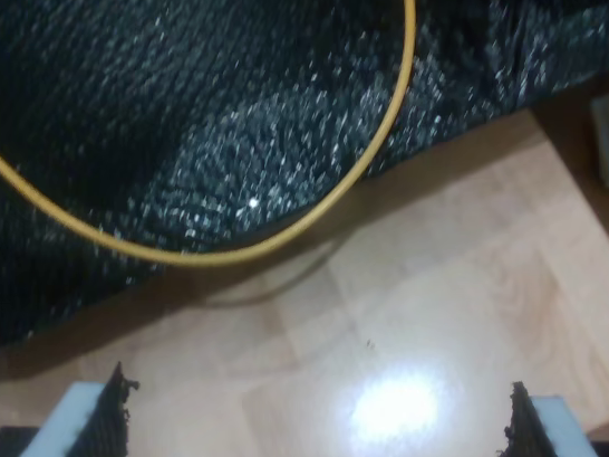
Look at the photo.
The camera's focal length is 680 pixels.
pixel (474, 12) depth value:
16.0 inches
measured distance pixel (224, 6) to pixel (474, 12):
5.9 inches
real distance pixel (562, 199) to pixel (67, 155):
11.9 inches
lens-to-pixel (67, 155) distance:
15.8 inches
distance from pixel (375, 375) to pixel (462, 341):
2.2 inches
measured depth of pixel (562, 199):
16.8 inches
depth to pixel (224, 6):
16.0 inches
